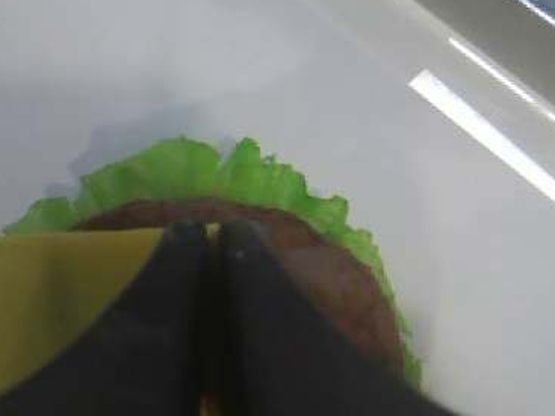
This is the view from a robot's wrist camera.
From the lens, the point at (85, 20) is about 22.2 centimetres away.
The image puts the point at (386, 266) at a depth of 19.9 centimetres.
Comparing the point at (256, 392) with the point at (254, 153), the object at greater depth is the point at (254, 153).
Relative to the camera, the point at (280, 310) sits at a depth of 8.9 centimetres.
